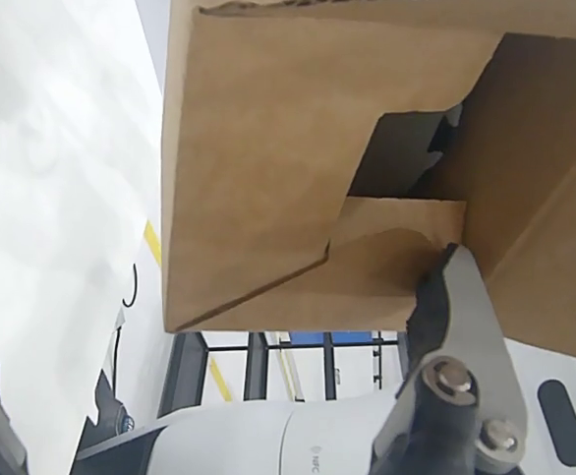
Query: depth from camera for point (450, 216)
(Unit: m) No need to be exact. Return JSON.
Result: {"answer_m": 0.13}
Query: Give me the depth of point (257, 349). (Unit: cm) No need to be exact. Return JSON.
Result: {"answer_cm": 221}
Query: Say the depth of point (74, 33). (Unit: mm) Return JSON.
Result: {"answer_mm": 434}
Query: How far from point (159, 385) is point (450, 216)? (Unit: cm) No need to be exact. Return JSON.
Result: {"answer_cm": 216}
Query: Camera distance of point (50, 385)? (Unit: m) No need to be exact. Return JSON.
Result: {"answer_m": 0.37}
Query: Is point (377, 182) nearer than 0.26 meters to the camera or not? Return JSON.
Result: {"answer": true}
